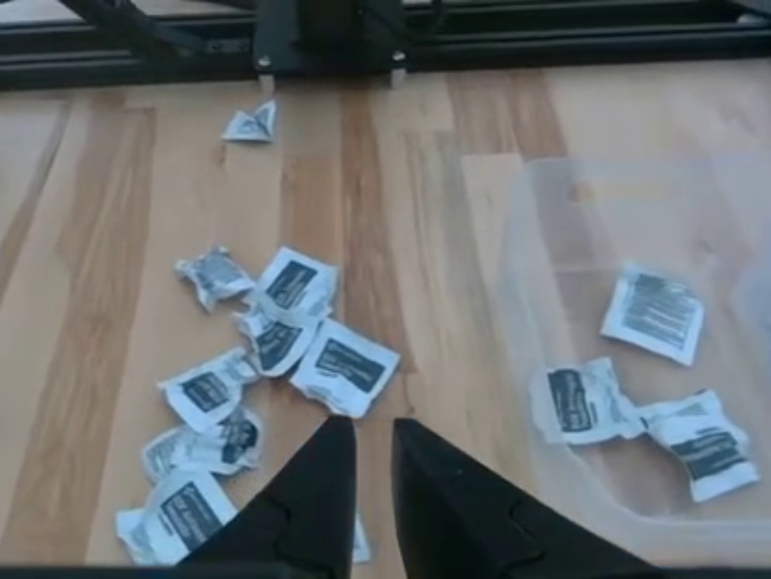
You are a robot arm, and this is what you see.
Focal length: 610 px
Determine whether the white printed paper packet located at x=585, y=412 is narrower than 10 cm. Write 1 for yes and 0 for no.
1
Width of the small packet located at x=205, y=391 please. In centimeters, please. Leave out the unit.
5.0
What's the depth of the white printed paper packet located at x=585, y=412 in this frame? In centimeters, please. Leave out the unit.
32.0
At what distance from the camera does the small packet located at x=205, y=391 appear? In centimeters, please. Leave out the unit.
33.6
